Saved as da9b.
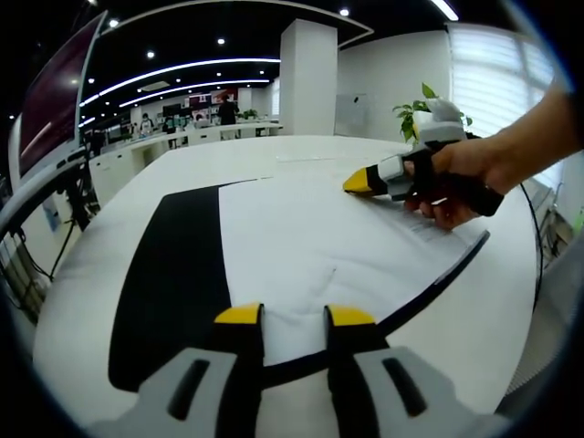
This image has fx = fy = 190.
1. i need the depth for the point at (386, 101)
The estimated depth of the point at (386, 101) from the camera is 2.37 metres.
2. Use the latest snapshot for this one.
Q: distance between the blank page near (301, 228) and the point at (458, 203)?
The actual distance between the blank page near (301, 228) and the point at (458, 203) is close to 0.18 metres.
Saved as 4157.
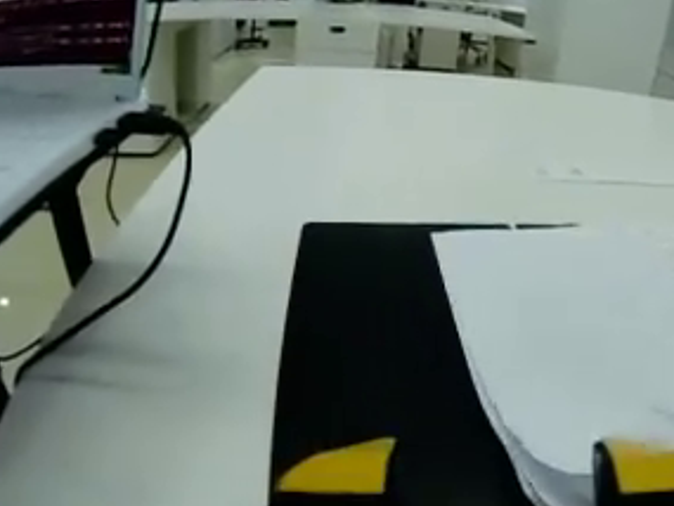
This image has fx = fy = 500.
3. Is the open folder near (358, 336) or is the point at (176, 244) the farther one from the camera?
In terms of distance to the camera, between the open folder near (358, 336) and the point at (176, 244) the larger belongs to the point at (176, 244).
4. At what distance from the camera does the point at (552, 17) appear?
The depth of the point at (552, 17) is 2.49 metres.
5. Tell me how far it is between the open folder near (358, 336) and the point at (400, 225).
Straight-line distance, the open folder near (358, 336) to the point at (400, 225): 0.15 metres.
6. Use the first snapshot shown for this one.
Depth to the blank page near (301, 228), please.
Measured from the camera, the blank page near (301, 228) is 0.20 metres away.
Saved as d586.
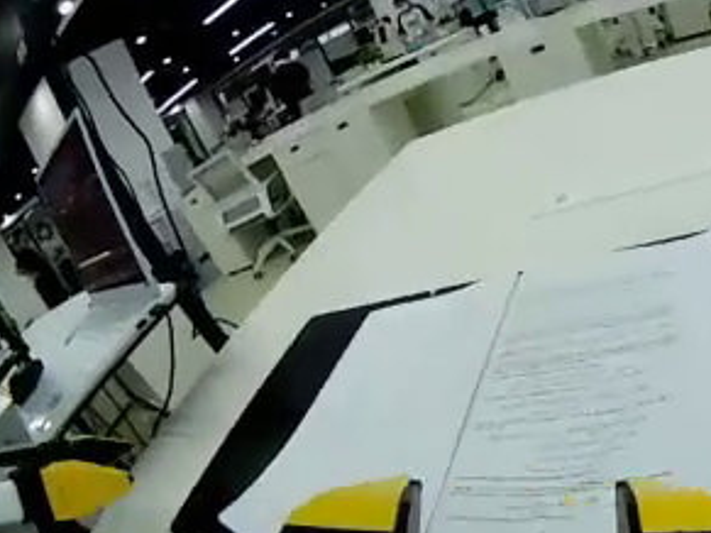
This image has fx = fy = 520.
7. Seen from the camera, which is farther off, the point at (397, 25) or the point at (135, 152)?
Measured from the camera, the farther of the point at (397, 25) and the point at (135, 152) is the point at (397, 25).
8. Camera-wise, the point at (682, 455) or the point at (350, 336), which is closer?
In the comparison between the point at (682, 455) and the point at (350, 336), the closer to the camera is the point at (682, 455).
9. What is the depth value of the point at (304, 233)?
The point at (304, 233) appears at a camera distance of 3.54 metres.
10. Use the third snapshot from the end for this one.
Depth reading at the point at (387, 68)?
In camera coordinates, the point at (387, 68) has a depth of 2.12 metres.
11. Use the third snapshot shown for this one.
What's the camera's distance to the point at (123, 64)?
The point at (123, 64) appears at a camera distance of 4.62 metres.
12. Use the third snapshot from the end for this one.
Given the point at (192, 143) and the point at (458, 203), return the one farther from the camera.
Between the point at (458, 203) and the point at (192, 143), the one that lies farther from the camera is the point at (192, 143).
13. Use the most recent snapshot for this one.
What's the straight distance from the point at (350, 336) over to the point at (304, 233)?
In the real scene, the point at (350, 336) and the point at (304, 233) are separated by 3.03 metres, point to point.
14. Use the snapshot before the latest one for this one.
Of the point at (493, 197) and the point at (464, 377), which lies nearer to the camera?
Looking at the point at (493, 197) and the point at (464, 377), the camera sits closer to the point at (464, 377).
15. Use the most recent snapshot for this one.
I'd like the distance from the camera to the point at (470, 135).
The depth at the point at (470, 135) is 1.02 metres.
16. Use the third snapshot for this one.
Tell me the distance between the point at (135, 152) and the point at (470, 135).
As the crow flies, the point at (135, 152) to the point at (470, 135) is 4.26 metres.
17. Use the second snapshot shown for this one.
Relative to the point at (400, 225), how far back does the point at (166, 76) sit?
Along the optical axis, the point at (166, 76) is offset behind the point at (400, 225) by 2.10 metres.
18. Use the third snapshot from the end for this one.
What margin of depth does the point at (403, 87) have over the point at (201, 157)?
Depth-wise, the point at (403, 87) exceeds the point at (201, 157) by 1.43 metres.
